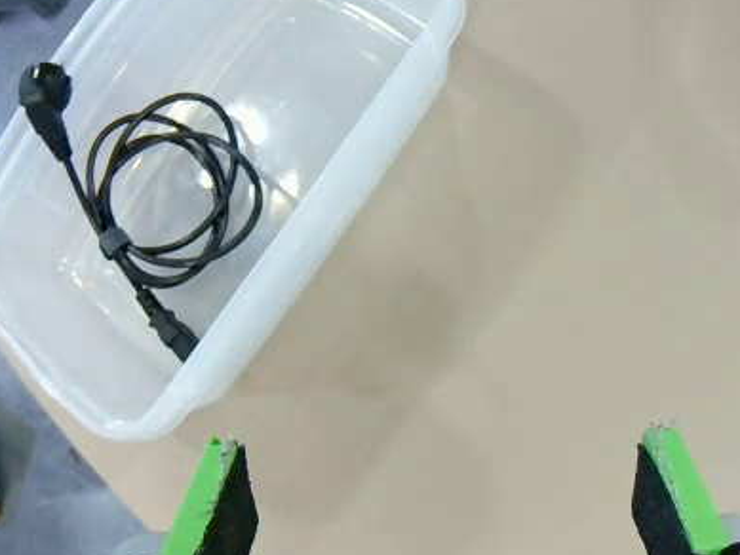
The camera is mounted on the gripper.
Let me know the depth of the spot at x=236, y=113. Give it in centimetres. 48.7
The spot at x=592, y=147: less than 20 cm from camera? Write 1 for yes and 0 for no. 0
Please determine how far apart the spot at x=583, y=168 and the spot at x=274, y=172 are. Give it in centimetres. 21.0
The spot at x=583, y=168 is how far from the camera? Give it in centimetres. 43.5
